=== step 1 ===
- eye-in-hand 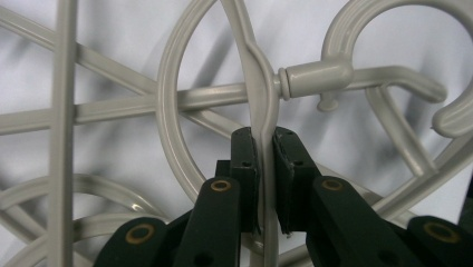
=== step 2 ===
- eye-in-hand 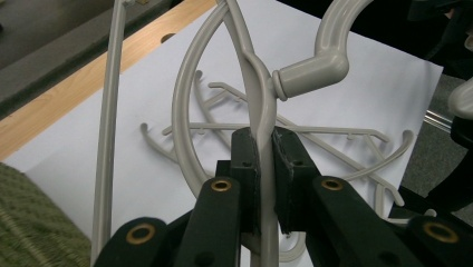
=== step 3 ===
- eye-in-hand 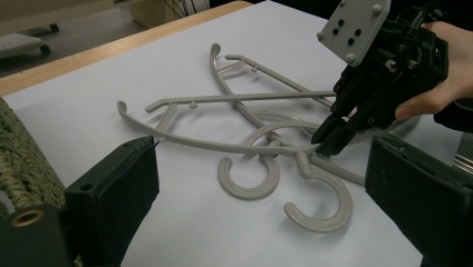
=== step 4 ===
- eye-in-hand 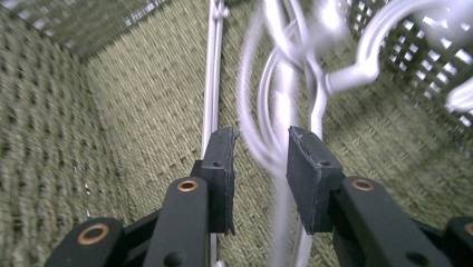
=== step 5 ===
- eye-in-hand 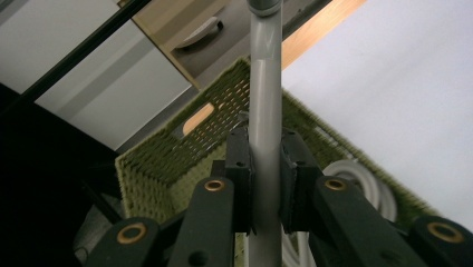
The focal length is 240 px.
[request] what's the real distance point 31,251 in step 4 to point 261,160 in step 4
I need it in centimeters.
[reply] ~15.3 cm
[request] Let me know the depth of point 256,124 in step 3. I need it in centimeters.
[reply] ~30.6 cm
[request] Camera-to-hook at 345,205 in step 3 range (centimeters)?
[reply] ~23.1 cm
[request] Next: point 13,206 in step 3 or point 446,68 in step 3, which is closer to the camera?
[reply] point 13,206 in step 3
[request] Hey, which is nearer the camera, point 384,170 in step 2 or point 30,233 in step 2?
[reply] point 30,233 in step 2
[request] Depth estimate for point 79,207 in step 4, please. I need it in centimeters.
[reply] ~16.7 cm
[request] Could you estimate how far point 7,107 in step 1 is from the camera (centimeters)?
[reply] ~14.3 cm
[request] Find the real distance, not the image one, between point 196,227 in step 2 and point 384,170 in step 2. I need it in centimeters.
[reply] ~38.9 cm
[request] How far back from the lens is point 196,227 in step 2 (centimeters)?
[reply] ~5.5 cm
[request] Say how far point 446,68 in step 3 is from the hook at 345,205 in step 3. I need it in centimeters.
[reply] ~13.9 cm
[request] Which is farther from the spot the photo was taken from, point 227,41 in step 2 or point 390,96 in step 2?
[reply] point 227,41 in step 2
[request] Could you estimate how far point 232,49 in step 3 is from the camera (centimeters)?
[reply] ~45.3 cm
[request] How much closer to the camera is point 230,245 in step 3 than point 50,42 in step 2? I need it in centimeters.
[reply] 113.2 cm
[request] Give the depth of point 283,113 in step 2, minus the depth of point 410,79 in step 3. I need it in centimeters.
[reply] 22.8 cm
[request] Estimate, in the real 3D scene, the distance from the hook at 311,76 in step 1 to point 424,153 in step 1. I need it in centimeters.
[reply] ~7.2 cm
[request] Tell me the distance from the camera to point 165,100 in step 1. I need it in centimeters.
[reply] ~9.4 cm
